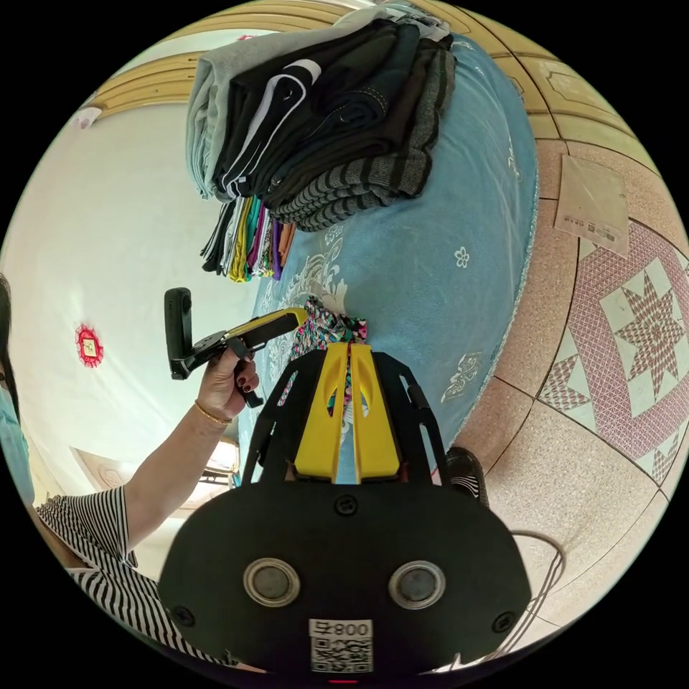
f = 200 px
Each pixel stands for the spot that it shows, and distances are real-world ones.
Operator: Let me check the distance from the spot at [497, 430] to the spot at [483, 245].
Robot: 65.3 cm.
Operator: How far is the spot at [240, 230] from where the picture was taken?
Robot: 51.8 cm.
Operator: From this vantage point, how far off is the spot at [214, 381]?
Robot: 23.0 cm.
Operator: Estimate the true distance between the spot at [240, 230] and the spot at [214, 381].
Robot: 53.8 cm.
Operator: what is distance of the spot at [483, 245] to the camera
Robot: 20.3 cm.
